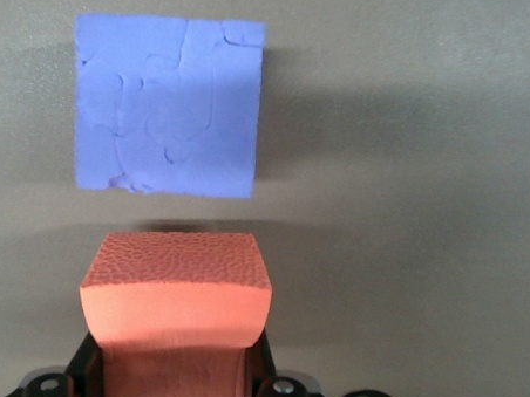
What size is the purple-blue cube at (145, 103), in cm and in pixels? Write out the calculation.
True span ≈ 6.0 cm
Edges: (77, 100), (258, 110)
Span in pixels = √((258 - 77)² + (110 - 100)²) = 181 px
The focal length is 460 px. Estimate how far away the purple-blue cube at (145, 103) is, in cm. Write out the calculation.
Depth = focal length · true span / span in pixels = 460 · 6.0 / 181 = 15.2 cm
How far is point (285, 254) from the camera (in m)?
0.223
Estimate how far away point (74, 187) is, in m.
0.215
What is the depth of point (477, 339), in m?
0.235
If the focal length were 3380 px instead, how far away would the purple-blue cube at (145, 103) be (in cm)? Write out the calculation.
Depth = focal length · true span / span in pixels = 3380 · 6.0 / 181 = 112.0 cm
